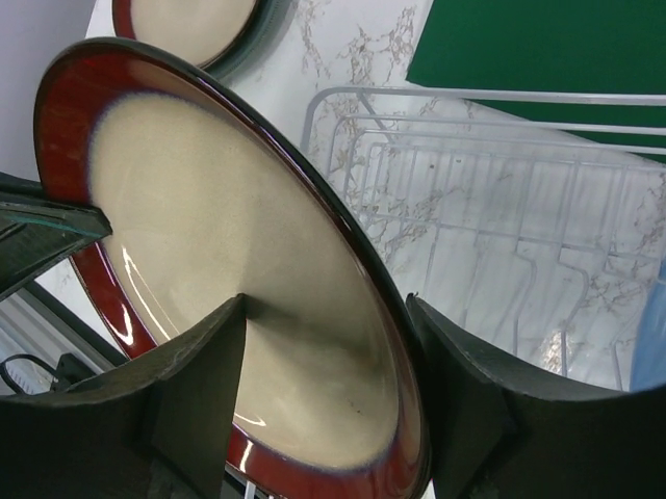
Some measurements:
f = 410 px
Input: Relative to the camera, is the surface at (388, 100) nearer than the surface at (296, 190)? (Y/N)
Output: N.
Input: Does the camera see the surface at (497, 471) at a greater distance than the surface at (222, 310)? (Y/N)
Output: N.
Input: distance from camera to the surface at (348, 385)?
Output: 15.4 cm.
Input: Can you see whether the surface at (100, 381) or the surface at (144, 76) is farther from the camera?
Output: The surface at (144, 76).
